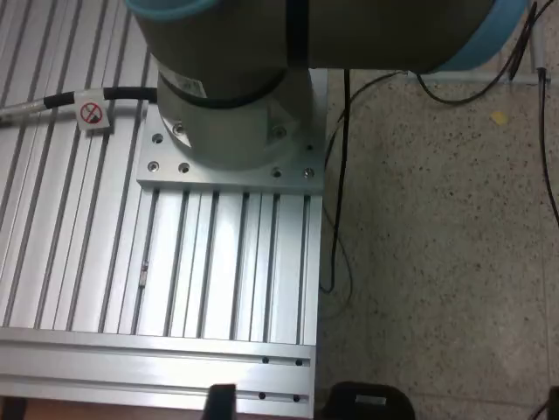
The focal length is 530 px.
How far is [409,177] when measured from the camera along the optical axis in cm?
129.0

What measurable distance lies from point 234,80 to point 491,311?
1.004 metres

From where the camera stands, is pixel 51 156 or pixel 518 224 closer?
pixel 51 156

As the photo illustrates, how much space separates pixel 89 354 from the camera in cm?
45.2

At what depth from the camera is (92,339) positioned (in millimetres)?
452

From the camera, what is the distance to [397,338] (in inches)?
45.83

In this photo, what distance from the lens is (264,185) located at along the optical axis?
47.8cm

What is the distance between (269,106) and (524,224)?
1.016 meters

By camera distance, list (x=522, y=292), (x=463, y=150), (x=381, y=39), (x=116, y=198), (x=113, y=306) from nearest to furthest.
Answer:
(x=381, y=39) → (x=113, y=306) → (x=116, y=198) → (x=522, y=292) → (x=463, y=150)

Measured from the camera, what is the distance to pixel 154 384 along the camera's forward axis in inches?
17.43

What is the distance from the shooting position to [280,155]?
47.6 cm

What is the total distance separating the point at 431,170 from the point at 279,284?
0.919 meters

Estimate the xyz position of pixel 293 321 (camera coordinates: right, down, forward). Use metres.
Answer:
(0.012, 0.094, 0.457)

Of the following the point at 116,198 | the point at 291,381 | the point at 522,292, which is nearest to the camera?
the point at 291,381

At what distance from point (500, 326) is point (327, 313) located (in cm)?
37.1

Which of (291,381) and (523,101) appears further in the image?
(523,101)

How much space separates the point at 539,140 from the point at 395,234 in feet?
1.406

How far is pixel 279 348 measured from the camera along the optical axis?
0.443 metres

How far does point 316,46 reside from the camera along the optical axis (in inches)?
12.24

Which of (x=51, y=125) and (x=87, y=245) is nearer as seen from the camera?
(x=87, y=245)

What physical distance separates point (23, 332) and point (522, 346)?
1026mm

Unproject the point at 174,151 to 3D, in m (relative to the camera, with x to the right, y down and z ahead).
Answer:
(-0.094, -0.054, 0.480)

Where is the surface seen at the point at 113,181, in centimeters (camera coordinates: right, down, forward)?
(-15.4, -2.8, 50.2)
